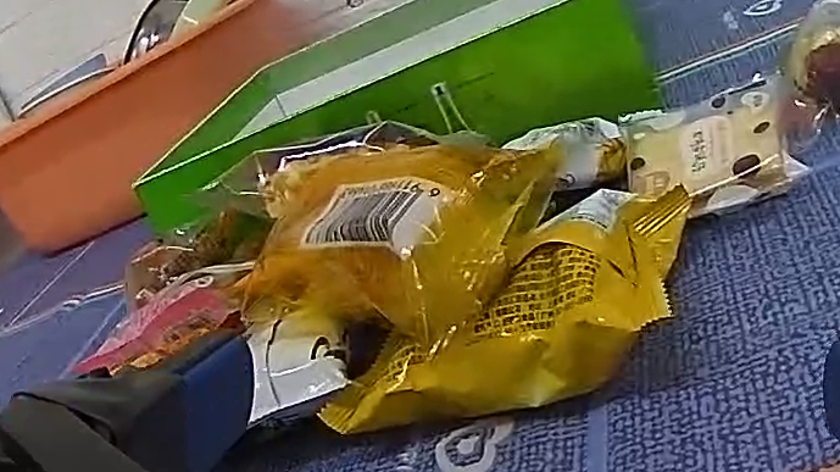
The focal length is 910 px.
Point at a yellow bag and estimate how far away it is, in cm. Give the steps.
Position in the image: (540, 309)
Edges: (494, 293), (576, 396)
Size in the image = √((576 - 494)² + (396 - 293)²) = 132 px
Actual size ≈ 3.7 cm
Distance from the camera = focal length × actual size / size in the image = 910 × 3.7 / 132 = 25.5 cm
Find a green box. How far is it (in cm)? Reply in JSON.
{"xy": [416, 77], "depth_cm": 42.9}
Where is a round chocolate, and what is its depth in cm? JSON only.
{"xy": [839, 59], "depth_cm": 34.0}
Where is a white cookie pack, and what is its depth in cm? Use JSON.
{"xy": [705, 156], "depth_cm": 32.6}
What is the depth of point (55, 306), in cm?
57.4
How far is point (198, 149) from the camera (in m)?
0.529
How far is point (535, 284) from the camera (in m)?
0.252
